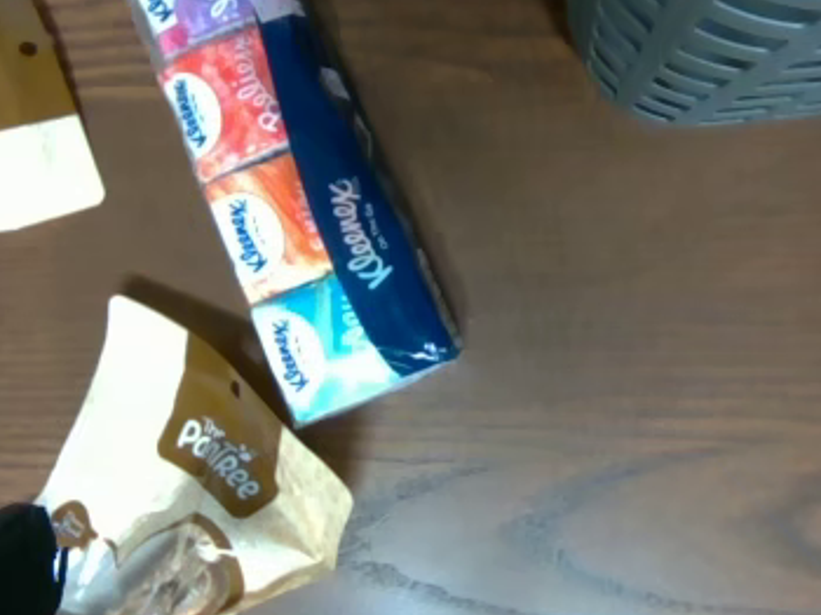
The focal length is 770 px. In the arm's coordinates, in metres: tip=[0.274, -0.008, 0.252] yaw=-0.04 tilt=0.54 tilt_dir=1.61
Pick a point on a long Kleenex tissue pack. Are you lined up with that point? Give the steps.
Long Kleenex tissue pack: pixel (331, 266)
Going straight down, the gripper lands at: (443, 399)
Offset right in the image ≈ -0.043 m
Offset up in the image ≈ 0.057 m
Image right, in the arm's axes = (cos(yaw), sin(yaw)) = (cos(-0.04), sin(-0.04)) = (0.999, -0.040)
Image up, in the arm's axes = (-sin(yaw), cos(yaw)) = (0.040, 0.999)
Move = offset right × image right + offset up × image up = -0.043 × (0.999, -0.040) + 0.057 × (0.040, 0.999) = (-0.041, 0.059) m
New position = tip + move = (0.274, -0.008) + (-0.041, 0.059) = (0.233, 0.051) m
Length of the move = √((-0.041)² + 0.059²) = 0.072 m
Lined up (within 0.02 m)? 0.072 ≥ 0.02, so no
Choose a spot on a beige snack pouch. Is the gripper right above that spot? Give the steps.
Beige snack pouch: pixel (195, 503)
Going straight down, the gripper lands at: (443, 399)
Offset right in the image ≈ -0.107 m
Offset up in the image ≈ -0.043 m
Image right, in the arm's axes = (cos(yaw), sin(yaw)) = (cos(-0.04), sin(-0.04)) = (0.999, -0.040)
Image up, in the arm's axes = (-sin(yaw), cos(yaw)) = (0.040, 0.999)
Move = offset right × image right + offset up × image up = -0.107 × (0.999, -0.040) + (-0.043) × (0.040, 0.999) = (-0.109, -0.039) m
New position = tip + move = (0.274, -0.008) + (-0.109, -0.039) = (0.165, -0.047) m
Length of the move = √((-0.109)² + (-0.039)²) = 0.116 m
Lined up (within 0.02 m)? 0.116 ≥ 0.02, so no
